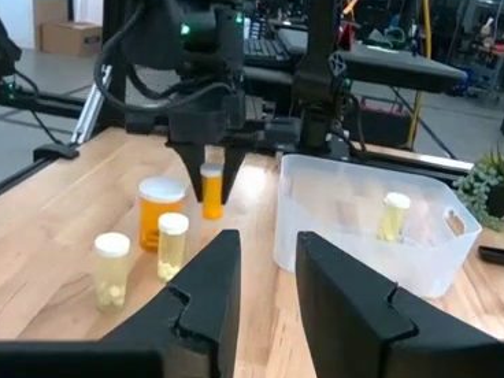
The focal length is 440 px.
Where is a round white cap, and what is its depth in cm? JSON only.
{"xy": [162, 189], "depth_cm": 43.9}
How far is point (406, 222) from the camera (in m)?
0.525
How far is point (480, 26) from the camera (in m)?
4.574
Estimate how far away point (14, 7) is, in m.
4.824
